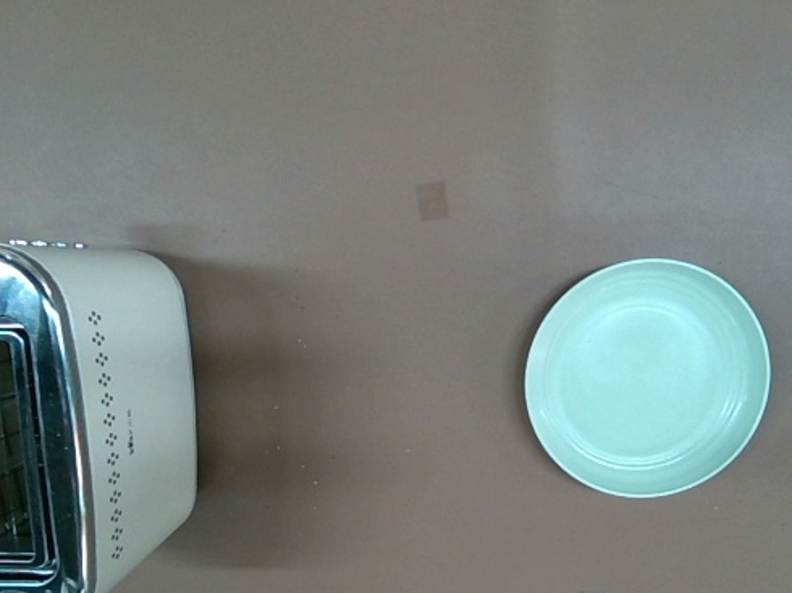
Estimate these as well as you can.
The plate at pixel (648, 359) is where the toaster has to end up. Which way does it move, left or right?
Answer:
right
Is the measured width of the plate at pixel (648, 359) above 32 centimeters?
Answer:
No
